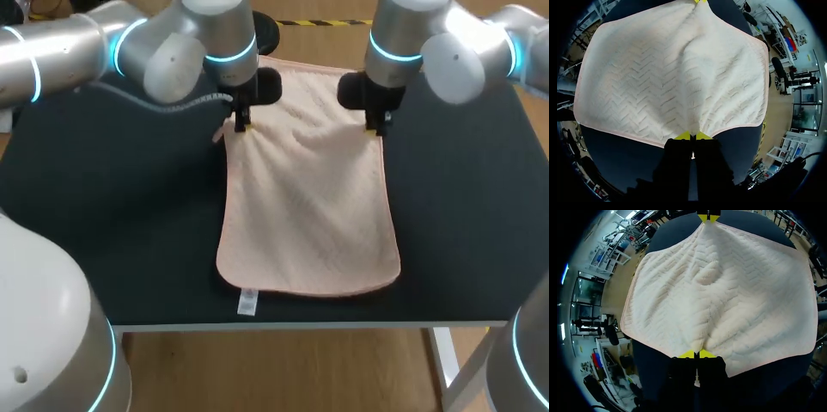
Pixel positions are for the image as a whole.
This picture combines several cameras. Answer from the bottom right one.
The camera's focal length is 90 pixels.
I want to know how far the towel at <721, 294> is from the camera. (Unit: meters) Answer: roughly 0.14m
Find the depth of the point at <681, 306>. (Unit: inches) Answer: roughly 7in
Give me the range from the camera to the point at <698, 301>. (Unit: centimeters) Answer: roughly 15cm
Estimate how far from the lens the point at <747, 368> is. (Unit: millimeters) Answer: roughly 120mm
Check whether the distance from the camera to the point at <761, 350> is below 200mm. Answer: yes
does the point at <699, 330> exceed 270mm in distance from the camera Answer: no
